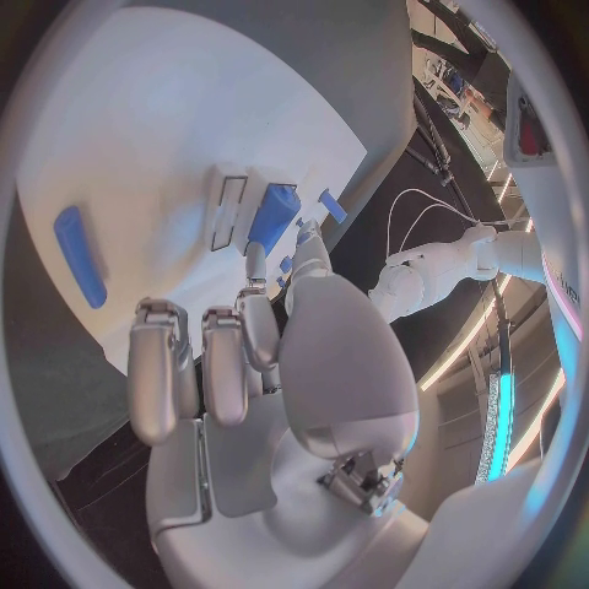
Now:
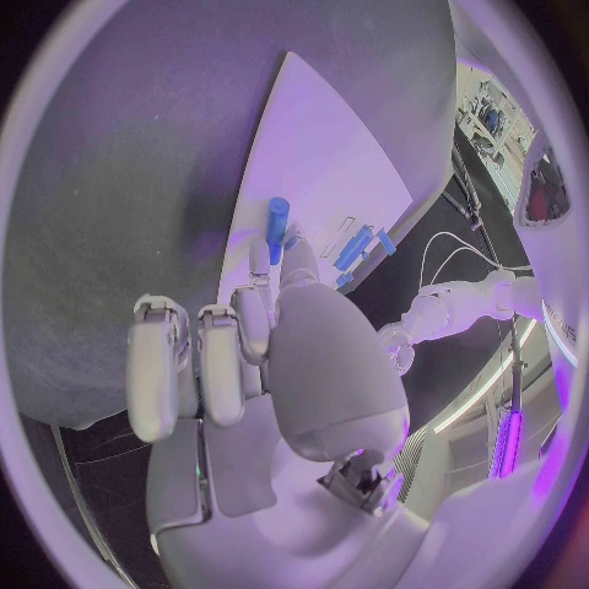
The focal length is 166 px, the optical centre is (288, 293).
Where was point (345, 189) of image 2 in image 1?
[208, 134]
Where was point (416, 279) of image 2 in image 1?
[382, 245]
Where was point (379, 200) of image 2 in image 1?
[304, 146]
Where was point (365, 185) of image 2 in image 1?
[256, 121]
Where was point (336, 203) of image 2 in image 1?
[201, 161]
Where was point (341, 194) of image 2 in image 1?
[204, 144]
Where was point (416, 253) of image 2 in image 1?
[380, 215]
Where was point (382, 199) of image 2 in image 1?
[308, 144]
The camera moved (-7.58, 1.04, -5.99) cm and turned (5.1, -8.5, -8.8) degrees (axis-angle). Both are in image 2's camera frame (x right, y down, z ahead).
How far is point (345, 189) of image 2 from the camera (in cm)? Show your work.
Match in image 1: (208, 134)
Lens distortion: too large to triangulate
Depth ≈ 13.9 cm
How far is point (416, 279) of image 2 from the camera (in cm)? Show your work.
Match in image 1: (382, 245)
Lens distortion: too large to triangulate
Depth ≈ 63.9 cm
